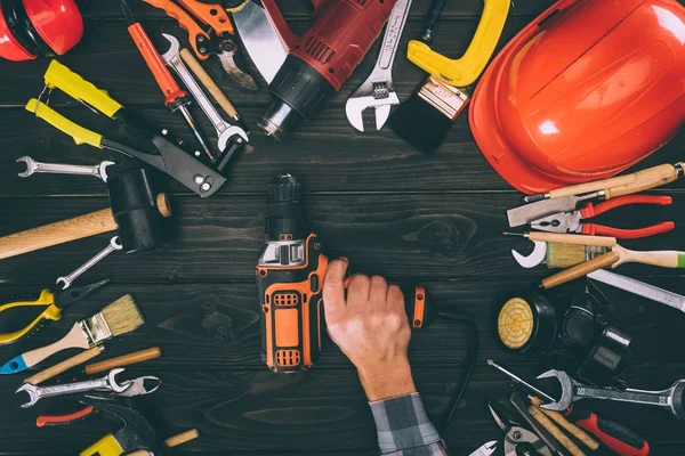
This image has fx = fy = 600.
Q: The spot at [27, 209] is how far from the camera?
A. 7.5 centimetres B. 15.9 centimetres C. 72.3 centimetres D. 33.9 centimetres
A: C
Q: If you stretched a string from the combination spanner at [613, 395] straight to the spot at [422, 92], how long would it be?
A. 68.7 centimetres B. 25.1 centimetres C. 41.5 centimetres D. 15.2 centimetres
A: C
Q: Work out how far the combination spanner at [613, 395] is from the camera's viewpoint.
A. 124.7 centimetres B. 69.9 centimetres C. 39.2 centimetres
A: B
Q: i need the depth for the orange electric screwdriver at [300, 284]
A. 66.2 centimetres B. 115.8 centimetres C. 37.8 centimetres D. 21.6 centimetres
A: A
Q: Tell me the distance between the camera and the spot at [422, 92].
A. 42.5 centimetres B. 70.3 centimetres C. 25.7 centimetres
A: B
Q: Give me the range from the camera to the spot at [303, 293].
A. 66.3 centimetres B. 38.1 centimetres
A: A
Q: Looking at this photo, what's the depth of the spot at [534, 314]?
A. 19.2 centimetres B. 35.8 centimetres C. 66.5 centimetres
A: C
